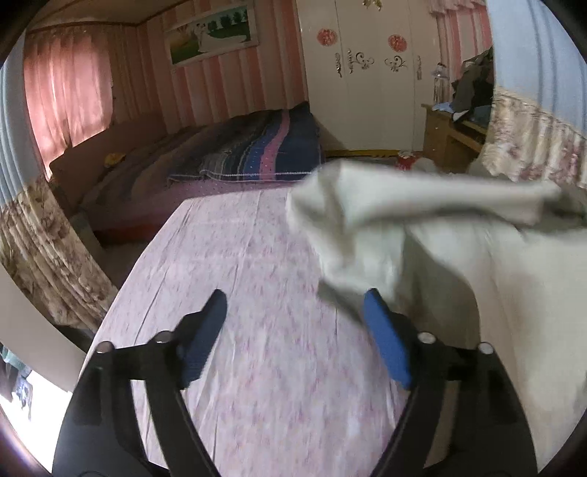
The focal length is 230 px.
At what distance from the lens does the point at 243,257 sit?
28.9 centimetres

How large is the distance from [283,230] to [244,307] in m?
0.133

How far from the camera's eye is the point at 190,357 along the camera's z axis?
0.065 meters

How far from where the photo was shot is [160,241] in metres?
0.343

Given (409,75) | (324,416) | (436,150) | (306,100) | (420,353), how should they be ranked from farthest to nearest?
(306,100) → (409,75) → (436,150) → (324,416) → (420,353)

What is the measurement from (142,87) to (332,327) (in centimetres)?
372.6

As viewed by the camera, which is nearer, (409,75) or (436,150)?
(436,150)

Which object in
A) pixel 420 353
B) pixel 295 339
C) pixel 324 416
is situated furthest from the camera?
pixel 295 339

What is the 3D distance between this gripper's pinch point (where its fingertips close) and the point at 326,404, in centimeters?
10.4

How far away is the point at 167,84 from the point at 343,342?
364.6 cm

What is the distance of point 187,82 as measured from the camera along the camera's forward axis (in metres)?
2.378

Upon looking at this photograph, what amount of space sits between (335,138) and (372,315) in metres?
2.554

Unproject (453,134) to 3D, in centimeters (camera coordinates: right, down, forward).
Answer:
(118.4, -74.3, 125.1)

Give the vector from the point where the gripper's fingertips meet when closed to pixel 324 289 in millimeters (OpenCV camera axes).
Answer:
(33, 23, 106)

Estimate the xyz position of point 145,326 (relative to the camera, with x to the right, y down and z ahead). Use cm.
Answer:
(-17.6, 10.8, 21.1)

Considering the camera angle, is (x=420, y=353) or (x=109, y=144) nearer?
(x=420, y=353)

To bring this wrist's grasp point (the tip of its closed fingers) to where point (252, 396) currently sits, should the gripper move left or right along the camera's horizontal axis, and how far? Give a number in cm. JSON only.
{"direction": "left", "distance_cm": 3.4}

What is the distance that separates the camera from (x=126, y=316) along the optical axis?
0.223 m

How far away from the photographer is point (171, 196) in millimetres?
1263

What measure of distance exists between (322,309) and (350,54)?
250.6 cm

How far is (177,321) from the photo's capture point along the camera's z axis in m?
0.218

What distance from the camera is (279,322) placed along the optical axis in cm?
21.1

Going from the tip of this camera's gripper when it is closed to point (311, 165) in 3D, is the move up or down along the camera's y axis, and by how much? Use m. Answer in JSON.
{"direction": "up", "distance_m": 0.393}

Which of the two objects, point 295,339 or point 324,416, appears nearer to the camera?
point 324,416

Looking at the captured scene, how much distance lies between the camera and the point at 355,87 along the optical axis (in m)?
1.956

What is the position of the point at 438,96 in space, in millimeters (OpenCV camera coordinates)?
(1598, -1532, 1781)

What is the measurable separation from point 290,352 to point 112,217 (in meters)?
1.886
